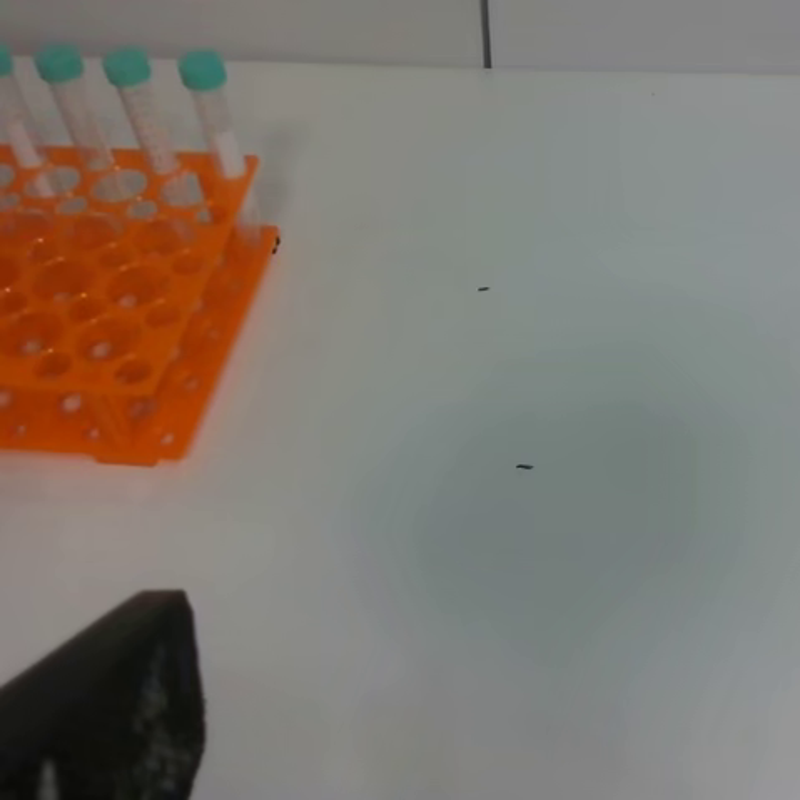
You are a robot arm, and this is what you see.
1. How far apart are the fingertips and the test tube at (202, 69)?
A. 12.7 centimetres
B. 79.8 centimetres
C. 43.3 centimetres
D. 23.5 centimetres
C
